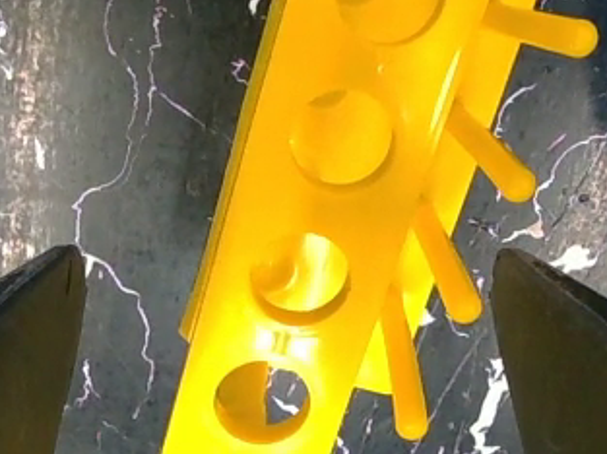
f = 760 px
The camera is separated from pixel (388, 445) by 0.291 m.
Pixel (10, 264) is at a depth of 0.260 m.
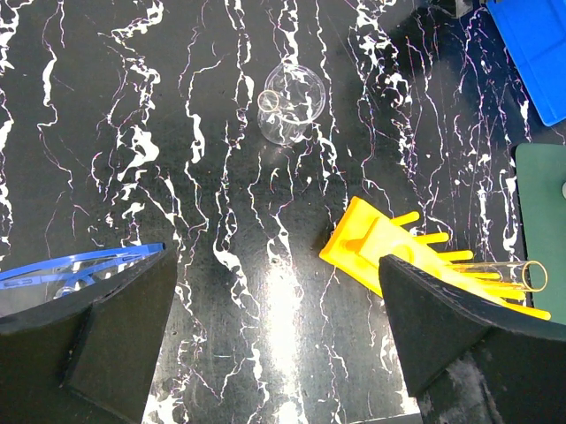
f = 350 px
The camera is separated from pixel (94, 157) by 0.334 m.
Pixel (365, 282) is at a depth of 0.359 m.
